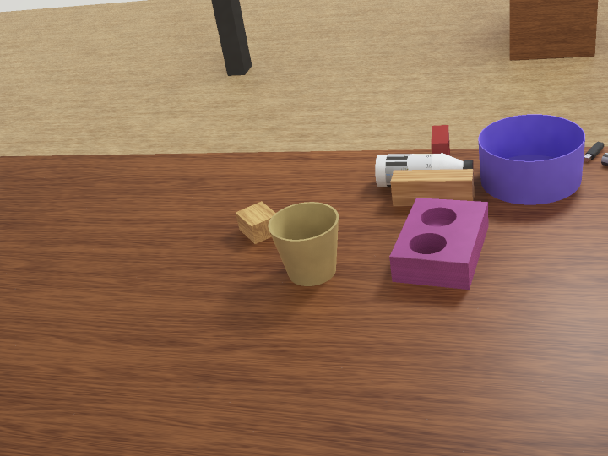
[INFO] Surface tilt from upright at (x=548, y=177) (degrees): 2
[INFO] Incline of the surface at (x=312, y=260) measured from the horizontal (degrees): 80
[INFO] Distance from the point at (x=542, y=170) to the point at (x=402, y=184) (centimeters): 19
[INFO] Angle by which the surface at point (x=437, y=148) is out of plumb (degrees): 1
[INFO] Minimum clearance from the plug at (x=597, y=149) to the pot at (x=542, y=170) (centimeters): 2
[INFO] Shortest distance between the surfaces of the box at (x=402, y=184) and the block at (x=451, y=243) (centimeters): 4
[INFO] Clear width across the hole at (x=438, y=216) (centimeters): 5
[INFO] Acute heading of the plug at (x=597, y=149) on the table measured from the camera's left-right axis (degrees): 50
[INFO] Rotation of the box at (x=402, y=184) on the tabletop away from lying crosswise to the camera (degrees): 14
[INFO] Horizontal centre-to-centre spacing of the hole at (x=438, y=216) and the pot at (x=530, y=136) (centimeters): 20
